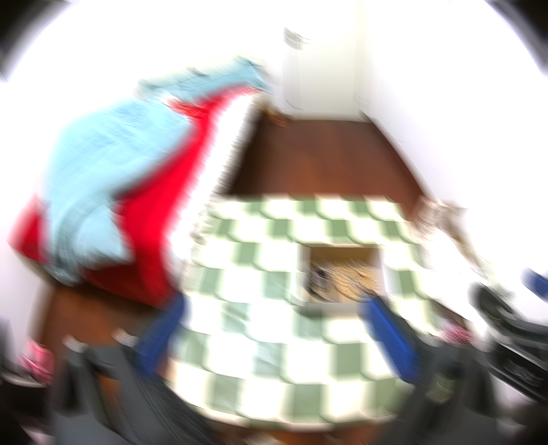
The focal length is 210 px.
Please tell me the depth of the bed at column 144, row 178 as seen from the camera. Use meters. 0.624 m, roughly.
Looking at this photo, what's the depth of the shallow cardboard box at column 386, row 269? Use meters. Maybe 0.371 m.
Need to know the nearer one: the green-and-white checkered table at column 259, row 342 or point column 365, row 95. The green-and-white checkered table at column 259, row 342 is the nearer one.
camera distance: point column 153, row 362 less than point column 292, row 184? yep
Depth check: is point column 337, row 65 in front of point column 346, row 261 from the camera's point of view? nope
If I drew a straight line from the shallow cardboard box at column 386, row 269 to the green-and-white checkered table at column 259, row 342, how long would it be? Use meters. That's roughly 0.283 m.
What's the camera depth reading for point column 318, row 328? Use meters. The depth is 0.373 m.
